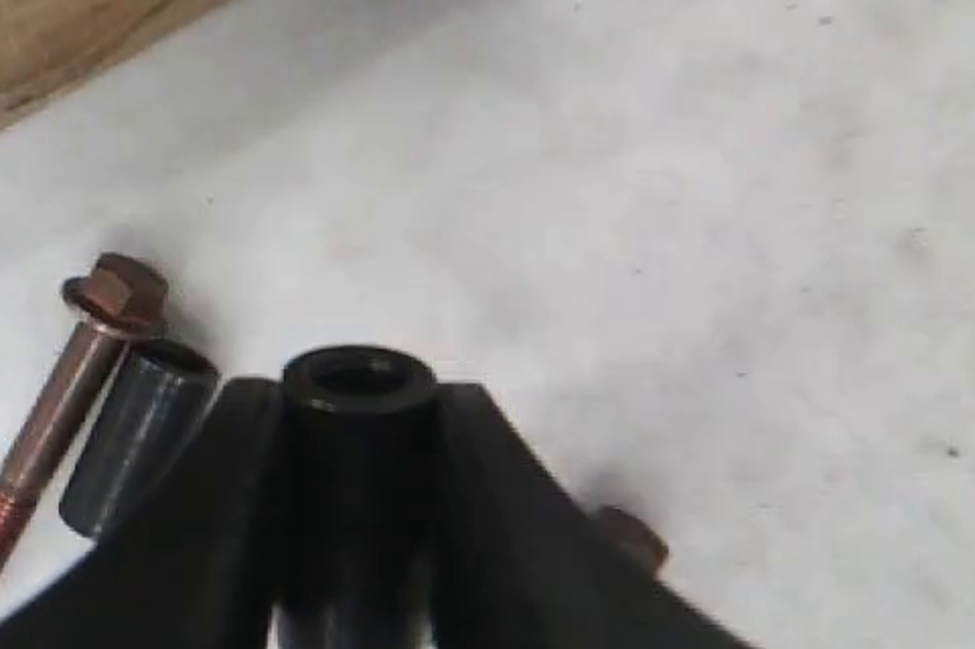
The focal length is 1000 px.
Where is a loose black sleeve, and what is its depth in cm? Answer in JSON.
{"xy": [132, 441], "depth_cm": 17.5}
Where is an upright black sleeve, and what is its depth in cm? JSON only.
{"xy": [355, 534], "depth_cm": 10.6}
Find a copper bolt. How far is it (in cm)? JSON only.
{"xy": [45, 441], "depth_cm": 18.1}
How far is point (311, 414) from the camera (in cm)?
10.4
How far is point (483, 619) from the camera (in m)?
0.083
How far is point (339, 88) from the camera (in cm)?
18.5
